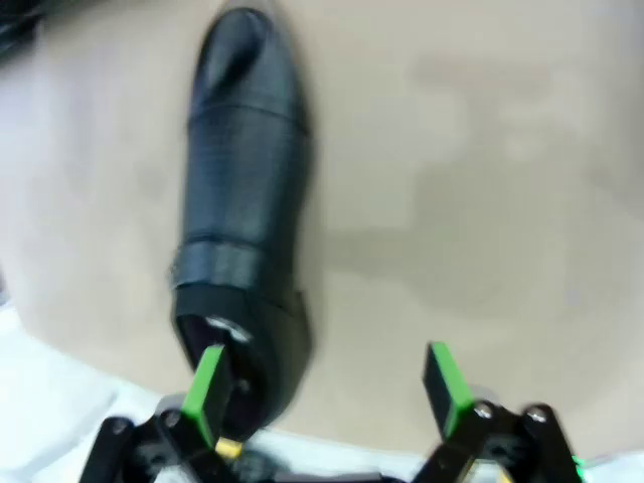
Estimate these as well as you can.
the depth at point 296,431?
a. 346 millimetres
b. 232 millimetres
a
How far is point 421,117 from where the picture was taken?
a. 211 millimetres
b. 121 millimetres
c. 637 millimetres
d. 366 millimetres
a
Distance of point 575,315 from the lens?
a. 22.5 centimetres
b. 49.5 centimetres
a
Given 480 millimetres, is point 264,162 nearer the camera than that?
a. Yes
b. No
a
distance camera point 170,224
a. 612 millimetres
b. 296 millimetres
b
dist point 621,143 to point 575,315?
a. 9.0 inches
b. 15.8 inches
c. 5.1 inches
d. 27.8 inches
c
